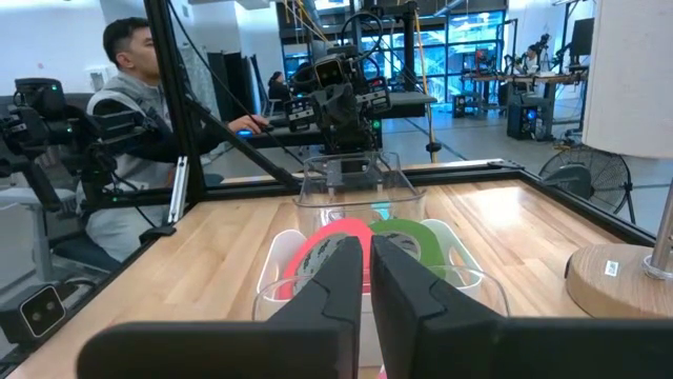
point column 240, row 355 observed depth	3.6cm
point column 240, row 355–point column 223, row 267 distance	49.0cm
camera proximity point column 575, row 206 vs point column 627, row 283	point column 627, row 283
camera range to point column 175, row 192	71.4cm
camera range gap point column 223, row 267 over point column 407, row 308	42.6cm
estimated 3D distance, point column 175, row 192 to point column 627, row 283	73.7cm
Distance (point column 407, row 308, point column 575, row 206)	63.9cm
